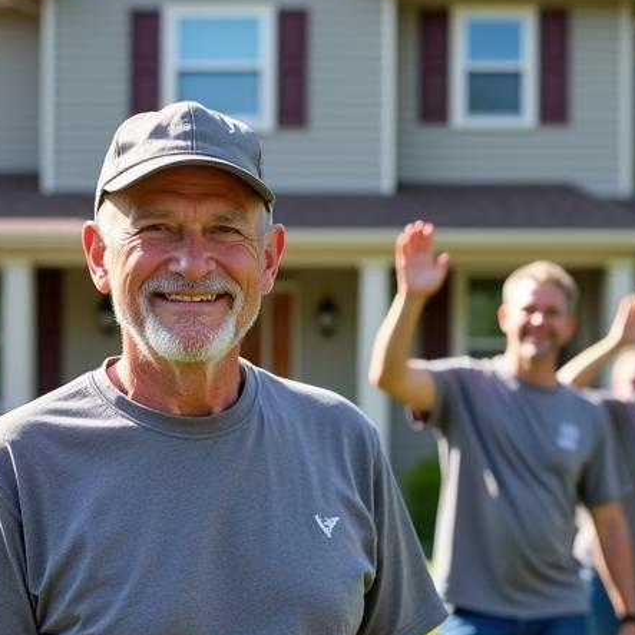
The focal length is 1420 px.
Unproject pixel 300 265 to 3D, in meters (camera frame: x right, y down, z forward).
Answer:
(-0.21, -0.63, 17.78)

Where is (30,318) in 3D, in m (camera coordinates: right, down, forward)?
(-3.40, 0.03, 17.20)

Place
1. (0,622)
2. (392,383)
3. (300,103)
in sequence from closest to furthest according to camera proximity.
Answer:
(0,622) < (392,383) < (300,103)

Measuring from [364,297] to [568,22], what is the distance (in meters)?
4.73

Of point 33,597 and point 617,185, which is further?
point 617,185

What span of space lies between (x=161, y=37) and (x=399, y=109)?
3112mm

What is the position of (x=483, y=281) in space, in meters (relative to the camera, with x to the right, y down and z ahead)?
(2.20, -0.47, 18.78)

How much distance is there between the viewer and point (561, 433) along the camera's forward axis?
15.9 feet

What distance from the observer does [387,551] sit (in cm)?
223

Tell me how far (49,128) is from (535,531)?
14224mm

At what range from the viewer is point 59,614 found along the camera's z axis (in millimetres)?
1941

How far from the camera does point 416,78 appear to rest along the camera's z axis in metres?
18.5

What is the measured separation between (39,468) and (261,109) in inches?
639

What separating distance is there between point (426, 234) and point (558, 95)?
1529cm

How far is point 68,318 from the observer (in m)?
18.8

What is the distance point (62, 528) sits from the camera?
1974mm

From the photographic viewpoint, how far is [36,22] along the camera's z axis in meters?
19.1

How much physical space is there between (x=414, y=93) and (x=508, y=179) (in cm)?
163

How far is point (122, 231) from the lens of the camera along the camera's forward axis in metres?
2.20

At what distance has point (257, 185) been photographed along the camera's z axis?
2177 mm

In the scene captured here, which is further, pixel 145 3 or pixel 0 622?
pixel 145 3

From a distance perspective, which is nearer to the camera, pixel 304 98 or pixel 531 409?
pixel 531 409

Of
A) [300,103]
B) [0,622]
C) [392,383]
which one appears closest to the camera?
[0,622]
